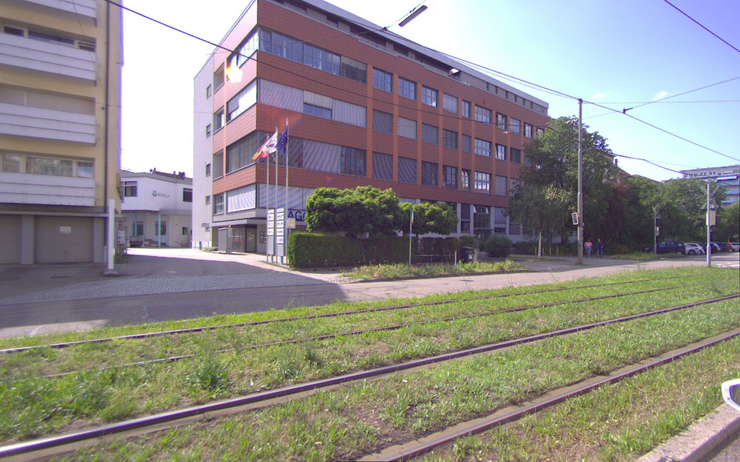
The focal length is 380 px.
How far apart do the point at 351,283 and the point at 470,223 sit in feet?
126

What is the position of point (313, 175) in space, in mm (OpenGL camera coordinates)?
(-5383, 5143, -34630)

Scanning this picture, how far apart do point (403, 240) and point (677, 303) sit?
13908 millimetres

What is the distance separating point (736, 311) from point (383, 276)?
1054 centimetres

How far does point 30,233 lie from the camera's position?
1723 cm

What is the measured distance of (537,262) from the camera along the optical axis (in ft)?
77.4

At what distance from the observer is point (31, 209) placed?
1681 cm

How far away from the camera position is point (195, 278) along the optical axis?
44.7ft

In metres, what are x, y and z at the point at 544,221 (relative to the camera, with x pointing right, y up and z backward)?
(13.15, 0.91, -29.12)

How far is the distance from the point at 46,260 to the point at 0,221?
2397mm

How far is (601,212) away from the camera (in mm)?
42022

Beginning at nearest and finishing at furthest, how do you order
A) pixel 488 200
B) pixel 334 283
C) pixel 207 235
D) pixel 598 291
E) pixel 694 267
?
pixel 598 291, pixel 334 283, pixel 694 267, pixel 207 235, pixel 488 200

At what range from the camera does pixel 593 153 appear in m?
37.8

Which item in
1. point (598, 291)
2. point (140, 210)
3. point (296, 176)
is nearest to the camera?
point (598, 291)

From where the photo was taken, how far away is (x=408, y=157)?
4256 cm

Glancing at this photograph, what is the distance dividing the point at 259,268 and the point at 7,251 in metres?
11.3

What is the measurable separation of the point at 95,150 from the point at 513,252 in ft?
101

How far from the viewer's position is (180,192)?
2437 inches

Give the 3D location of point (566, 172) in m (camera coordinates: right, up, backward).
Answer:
(18.63, 5.69, -36.57)

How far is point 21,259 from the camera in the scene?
17053 mm

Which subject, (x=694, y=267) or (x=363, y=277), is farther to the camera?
(x=694, y=267)

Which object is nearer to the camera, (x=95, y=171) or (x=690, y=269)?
(x=690, y=269)

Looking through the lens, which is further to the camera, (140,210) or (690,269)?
(140,210)
